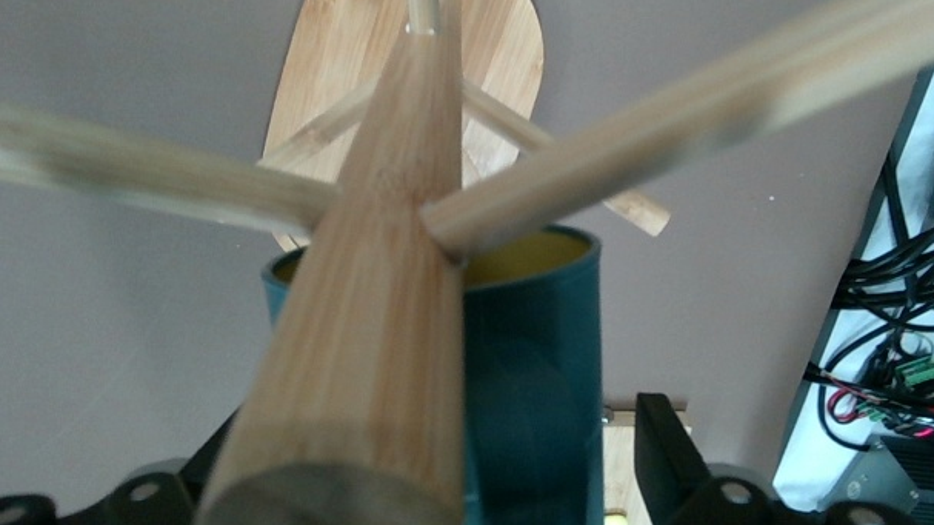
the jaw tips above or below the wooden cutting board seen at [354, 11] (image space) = below
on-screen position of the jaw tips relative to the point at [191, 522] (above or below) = above
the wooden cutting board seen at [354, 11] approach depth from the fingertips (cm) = 14.8
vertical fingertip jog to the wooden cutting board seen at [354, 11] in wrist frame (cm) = 14.6 up
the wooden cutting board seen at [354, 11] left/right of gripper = left
